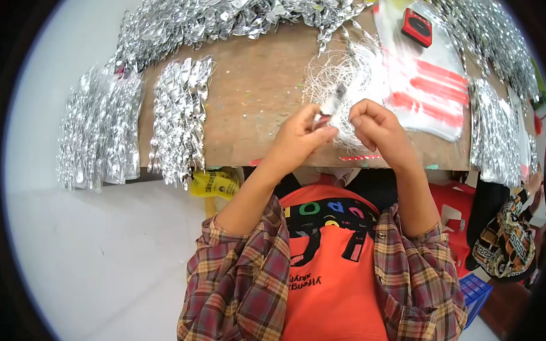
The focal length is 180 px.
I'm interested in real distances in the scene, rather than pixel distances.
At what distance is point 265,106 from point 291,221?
0.786 feet

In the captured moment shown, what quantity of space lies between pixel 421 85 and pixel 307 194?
0.392 m

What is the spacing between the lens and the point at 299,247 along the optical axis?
252mm

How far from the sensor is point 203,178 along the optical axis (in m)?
0.939

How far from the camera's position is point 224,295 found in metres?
0.177

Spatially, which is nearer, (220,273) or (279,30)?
(220,273)

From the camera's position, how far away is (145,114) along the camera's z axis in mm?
440

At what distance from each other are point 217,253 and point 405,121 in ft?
1.450

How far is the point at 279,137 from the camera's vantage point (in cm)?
25.0

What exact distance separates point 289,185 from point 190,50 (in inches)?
20.83

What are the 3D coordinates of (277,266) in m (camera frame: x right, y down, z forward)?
(0.004, 0.113, 0.190)

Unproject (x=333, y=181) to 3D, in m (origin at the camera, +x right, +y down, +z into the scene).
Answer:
(0.351, 0.064, 1.013)

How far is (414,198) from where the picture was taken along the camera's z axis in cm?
21.7

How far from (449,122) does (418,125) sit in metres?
0.110

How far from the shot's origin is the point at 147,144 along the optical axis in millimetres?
441

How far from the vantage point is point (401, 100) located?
29.3 cm

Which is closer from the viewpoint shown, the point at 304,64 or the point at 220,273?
the point at 220,273

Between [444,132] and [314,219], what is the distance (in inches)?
15.01

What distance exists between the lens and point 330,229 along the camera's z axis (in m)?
0.273

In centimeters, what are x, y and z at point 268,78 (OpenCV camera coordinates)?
(-1.1, -20.4, 36.7)
